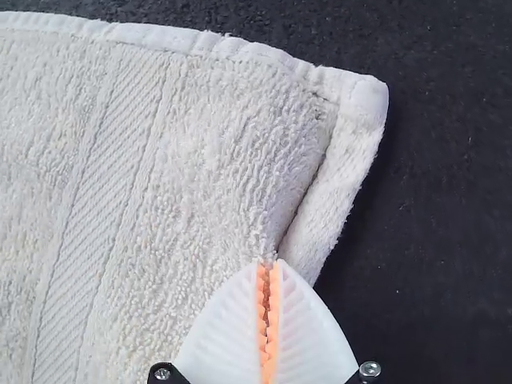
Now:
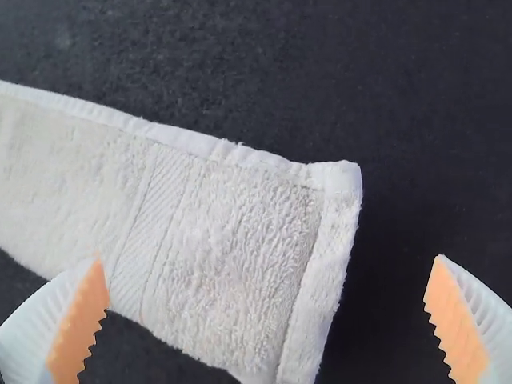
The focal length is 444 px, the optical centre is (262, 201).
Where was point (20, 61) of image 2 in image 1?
out of view
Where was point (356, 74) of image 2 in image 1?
out of view
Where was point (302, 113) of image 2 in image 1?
out of view
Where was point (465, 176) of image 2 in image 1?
out of view
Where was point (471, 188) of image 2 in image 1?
out of view
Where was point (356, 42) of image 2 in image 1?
out of view
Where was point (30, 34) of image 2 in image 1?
out of view
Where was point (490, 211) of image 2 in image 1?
out of view
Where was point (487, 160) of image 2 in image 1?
out of view
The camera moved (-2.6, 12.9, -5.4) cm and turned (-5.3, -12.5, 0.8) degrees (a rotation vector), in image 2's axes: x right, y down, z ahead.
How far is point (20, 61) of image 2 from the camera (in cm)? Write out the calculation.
Same point in image 1: out of view, so can't triangulate
Estimated depth: about 25.3 cm
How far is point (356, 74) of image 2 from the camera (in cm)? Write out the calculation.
Same point in image 1: out of view, so can't triangulate
Estimated depth: about 17.7 cm
